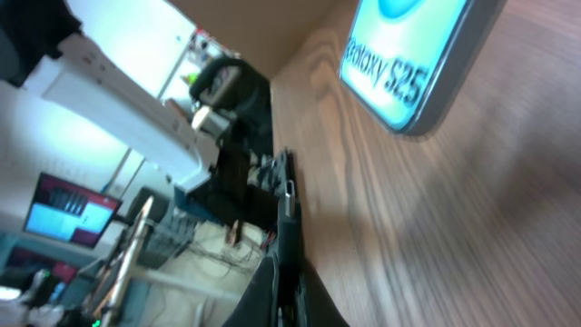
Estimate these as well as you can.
**how far between pixel (500, 254) and pixel (177, 297)
A. 383.7 cm
B. 214.9 cm**
B

**Distance of pixel (217, 197) from camera < 71 cm?
A. No
B. Yes**
B

**In this picture, how far from the camera is pixel (39, 246)?
A. 51.9 cm
B. 90.2 cm
C. 29.8 cm
D. 156.9 cm**
D

**What's the depth of pixel (500, 254) in this frame?
A. 34.6 cm
B. 9.0 cm
C. 14.1 cm
D. 22.1 cm**
D

